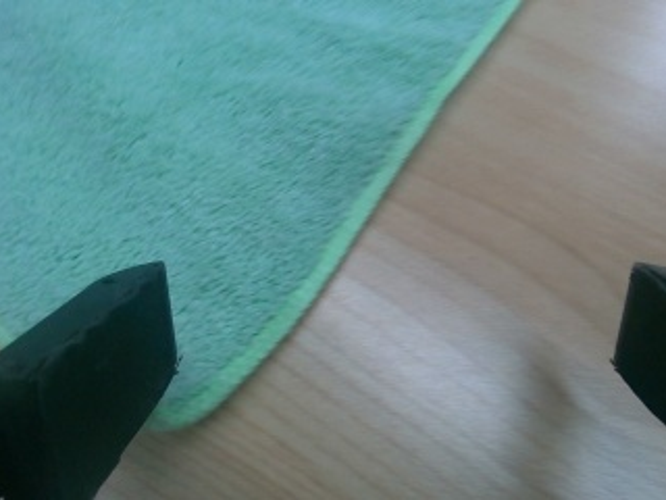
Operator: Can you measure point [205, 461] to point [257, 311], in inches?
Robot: About 1.5 inches apart.
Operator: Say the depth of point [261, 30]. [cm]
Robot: It's 17.2 centimeters away.
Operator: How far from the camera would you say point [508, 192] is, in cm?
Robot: It's roughly 13.4 centimeters from the lens.
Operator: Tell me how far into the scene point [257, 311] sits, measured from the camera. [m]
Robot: Maybe 0.121 meters.
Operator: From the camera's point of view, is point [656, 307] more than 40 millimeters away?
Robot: yes
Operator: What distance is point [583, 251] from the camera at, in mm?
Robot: It's roughly 125 millimeters from the lens.
